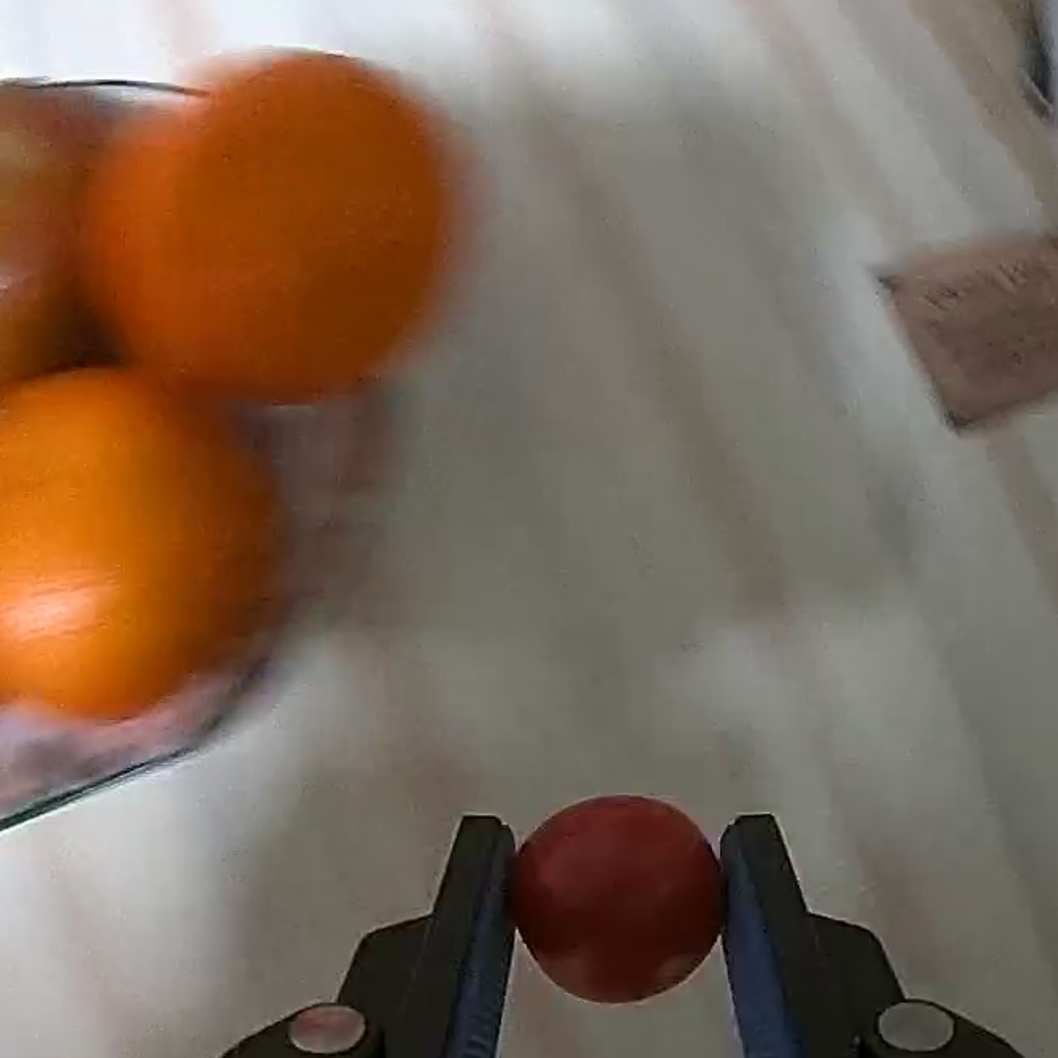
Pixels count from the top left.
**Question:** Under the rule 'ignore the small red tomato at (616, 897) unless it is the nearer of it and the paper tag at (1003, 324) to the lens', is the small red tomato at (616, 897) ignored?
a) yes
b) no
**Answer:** b

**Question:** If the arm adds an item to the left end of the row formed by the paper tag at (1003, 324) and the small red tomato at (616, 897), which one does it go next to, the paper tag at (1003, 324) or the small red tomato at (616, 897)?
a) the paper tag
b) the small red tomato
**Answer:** b

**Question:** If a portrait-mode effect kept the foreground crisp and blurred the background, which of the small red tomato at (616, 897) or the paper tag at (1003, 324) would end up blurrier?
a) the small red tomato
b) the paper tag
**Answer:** b

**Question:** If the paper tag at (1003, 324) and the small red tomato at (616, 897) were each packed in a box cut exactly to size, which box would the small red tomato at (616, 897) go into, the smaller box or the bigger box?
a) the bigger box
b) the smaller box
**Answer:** b

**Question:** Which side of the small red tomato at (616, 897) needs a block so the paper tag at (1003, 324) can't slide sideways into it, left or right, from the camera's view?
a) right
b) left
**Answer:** a

